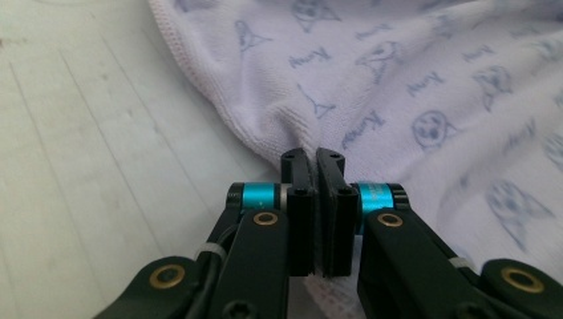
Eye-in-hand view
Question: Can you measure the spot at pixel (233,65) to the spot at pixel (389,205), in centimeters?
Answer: 8.8

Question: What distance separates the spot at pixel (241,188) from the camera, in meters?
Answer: 0.083

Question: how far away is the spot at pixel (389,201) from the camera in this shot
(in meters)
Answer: 0.080

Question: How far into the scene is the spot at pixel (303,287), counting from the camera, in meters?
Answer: 0.082

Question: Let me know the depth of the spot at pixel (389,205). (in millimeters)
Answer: 79

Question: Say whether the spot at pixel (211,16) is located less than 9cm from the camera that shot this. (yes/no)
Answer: No

